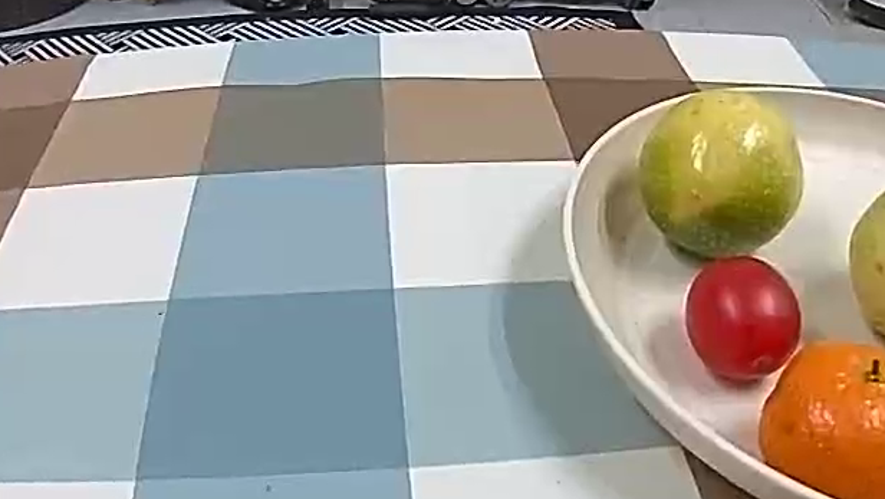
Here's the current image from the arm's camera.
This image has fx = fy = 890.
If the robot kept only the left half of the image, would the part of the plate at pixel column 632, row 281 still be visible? No.
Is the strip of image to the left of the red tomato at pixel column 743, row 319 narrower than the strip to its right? No.
